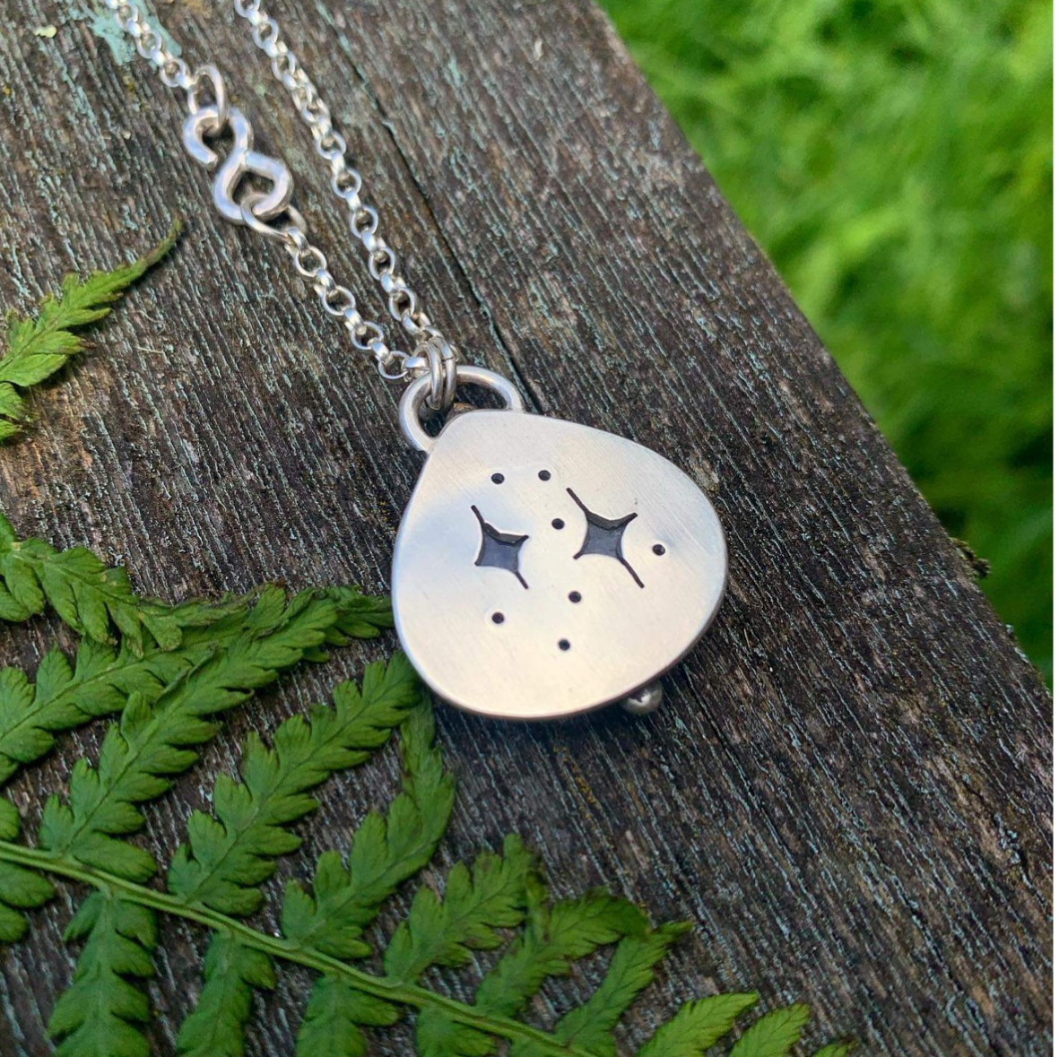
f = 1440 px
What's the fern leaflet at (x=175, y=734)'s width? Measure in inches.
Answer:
0.2 inches
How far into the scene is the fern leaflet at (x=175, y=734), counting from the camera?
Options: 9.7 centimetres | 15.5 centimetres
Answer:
9.7 centimetres
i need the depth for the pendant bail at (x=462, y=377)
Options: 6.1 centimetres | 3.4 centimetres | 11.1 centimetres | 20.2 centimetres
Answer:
11.1 centimetres
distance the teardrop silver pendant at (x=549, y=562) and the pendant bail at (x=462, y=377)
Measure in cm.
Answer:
1.7 centimetres
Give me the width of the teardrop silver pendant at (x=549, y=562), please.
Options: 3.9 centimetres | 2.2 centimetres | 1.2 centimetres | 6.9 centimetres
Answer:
2.2 centimetres
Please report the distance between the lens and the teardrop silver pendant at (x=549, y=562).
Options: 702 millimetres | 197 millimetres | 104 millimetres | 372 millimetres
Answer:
104 millimetres
